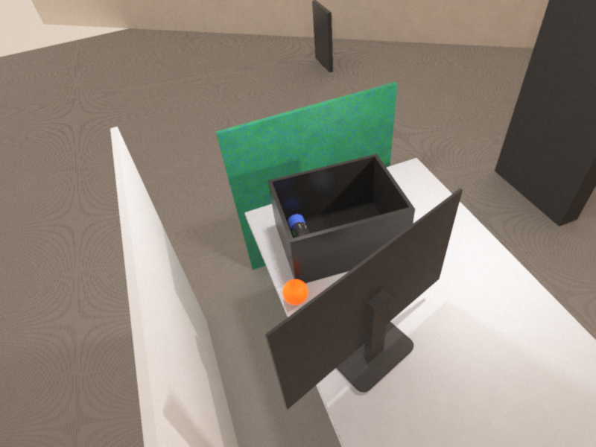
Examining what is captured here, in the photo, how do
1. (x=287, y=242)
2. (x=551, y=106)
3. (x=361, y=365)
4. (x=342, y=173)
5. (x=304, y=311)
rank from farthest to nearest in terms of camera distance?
(x=551, y=106), (x=342, y=173), (x=287, y=242), (x=361, y=365), (x=304, y=311)

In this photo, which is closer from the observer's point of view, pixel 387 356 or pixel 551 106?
pixel 387 356

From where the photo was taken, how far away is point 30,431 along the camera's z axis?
1769 mm

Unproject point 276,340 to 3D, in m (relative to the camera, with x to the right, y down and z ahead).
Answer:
(-0.043, 0.227, 0.820)

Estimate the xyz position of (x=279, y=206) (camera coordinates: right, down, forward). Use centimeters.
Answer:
(-6.1, -5.4, 135.2)

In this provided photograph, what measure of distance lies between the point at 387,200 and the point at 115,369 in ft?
4.745

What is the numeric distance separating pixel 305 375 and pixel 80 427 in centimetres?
128.7

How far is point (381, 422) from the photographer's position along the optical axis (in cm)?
108.2

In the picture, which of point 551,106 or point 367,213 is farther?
point 551,106

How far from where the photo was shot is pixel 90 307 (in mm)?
2185

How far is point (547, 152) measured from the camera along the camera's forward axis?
2198 millimetres

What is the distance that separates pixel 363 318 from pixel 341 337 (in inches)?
3.01

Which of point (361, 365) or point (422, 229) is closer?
point (422, 229)

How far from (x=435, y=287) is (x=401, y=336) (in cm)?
21.9

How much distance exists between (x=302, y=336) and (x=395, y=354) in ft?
1.402

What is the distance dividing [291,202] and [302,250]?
297mm

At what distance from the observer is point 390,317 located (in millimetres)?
1185

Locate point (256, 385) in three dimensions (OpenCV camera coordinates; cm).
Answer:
(-17.9, 70.0, 182.3)

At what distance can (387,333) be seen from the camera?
124.3 cm

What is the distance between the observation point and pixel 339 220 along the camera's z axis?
1586 millimetres

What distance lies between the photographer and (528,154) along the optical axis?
232.9 cm

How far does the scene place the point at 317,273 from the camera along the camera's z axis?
4.536 feet

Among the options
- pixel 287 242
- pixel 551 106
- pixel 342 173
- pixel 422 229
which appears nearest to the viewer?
pixel 422 229
